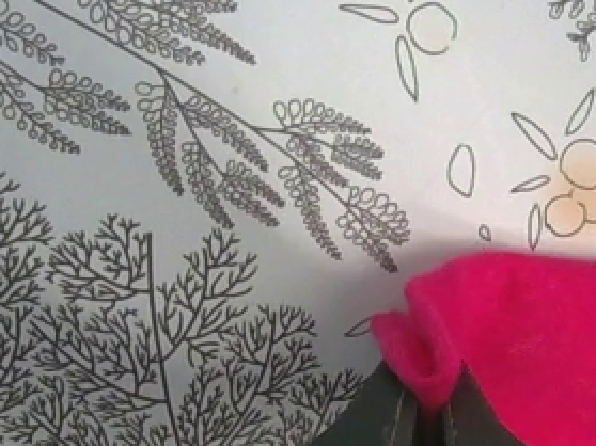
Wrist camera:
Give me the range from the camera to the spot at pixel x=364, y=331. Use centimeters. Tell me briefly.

About 14.6 centimeters.

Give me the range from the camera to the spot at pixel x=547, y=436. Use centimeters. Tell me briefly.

About 15.0 centimeters.

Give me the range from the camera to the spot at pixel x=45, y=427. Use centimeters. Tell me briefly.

About 14.3 centimeters.

